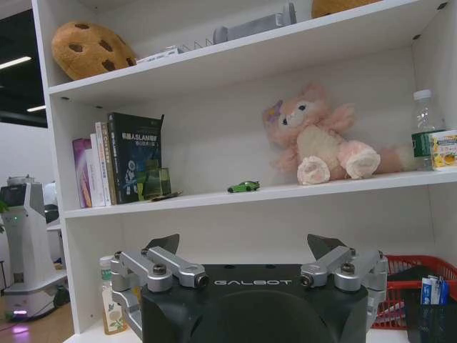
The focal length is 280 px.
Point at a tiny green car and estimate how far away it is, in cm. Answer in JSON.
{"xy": [243, 187], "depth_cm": 67.7}
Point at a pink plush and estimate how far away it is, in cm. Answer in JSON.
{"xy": [317, 139], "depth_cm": 70.0}
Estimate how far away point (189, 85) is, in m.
0.834
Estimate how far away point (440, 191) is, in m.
0.663
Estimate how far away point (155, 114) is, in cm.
95.1
